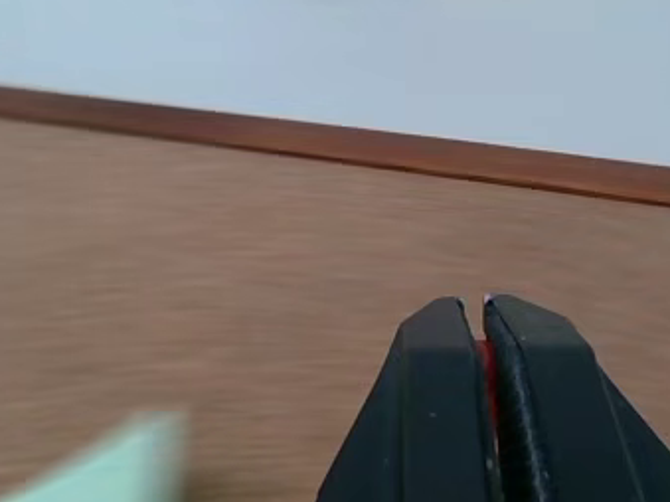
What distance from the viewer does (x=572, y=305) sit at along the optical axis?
0.583 feet

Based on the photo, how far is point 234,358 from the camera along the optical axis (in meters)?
0.17

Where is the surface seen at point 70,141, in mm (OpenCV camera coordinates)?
(-85, -35, 257)

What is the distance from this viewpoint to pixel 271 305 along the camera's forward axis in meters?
0.19

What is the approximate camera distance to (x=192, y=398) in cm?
16.4

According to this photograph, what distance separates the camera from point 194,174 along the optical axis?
0.770ft

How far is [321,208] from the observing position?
216 millimetres

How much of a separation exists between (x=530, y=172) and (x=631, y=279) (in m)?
0.05

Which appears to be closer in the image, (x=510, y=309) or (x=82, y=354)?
(x=510, y=309)

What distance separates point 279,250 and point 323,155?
0.04 m

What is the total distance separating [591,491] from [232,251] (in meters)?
0.15

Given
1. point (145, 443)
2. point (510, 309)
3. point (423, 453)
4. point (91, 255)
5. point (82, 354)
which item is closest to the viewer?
point (423, 453)

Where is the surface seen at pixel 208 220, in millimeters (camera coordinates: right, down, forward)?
(-34, -8, 215)

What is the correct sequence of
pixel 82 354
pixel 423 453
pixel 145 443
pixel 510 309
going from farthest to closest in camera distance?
pixel 82 354
pixel 145 443
pixel 510 309
pixel 423 453

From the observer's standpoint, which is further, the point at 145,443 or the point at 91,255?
the point at 91,255

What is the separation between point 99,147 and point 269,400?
126 mm

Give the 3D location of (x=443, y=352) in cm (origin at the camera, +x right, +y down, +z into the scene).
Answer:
(1.1, 1.0, 7.8)

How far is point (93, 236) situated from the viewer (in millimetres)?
213

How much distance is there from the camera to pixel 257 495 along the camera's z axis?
0.470ft

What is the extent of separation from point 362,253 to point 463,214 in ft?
0.10

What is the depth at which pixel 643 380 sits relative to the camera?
0.16 m

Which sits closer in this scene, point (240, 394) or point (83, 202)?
point (240, 394)

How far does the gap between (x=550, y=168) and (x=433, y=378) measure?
0.519 feet
